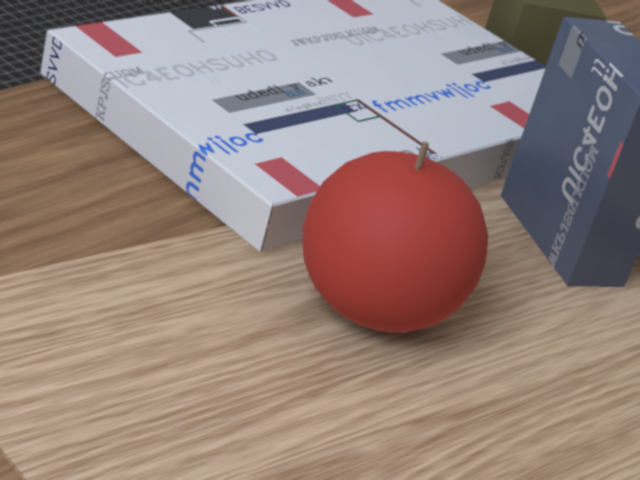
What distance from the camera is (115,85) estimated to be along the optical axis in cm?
60.1

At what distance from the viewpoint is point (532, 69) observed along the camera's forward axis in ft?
2.347

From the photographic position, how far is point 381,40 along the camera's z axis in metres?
0.701

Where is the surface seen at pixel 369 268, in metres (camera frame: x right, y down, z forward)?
(0.017, 0.010, 0.500)

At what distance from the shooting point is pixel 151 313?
0.510 meters

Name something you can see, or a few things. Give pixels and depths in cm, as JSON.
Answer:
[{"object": "box", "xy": [296, 97], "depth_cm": 62.8}]

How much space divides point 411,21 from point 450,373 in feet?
0.846

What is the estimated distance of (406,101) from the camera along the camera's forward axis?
651 millimetres

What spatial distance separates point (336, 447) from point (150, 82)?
0.202m

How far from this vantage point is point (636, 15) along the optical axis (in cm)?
88.4

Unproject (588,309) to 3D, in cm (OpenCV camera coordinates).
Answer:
(10.6, 2.7, 58.3)

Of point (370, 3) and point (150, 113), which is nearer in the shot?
point (150, 113)

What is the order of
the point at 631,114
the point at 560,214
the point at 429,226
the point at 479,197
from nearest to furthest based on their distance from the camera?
1. the point at 429,226
2. the point at 631,114
3. the point at 560,214
4. the point at 479,197

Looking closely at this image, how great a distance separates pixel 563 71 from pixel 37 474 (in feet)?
0.925

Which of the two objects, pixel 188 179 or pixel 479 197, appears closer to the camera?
pixel 188 179

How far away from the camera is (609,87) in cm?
56.8

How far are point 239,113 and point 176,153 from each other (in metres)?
0.036

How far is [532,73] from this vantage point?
0.711 metres
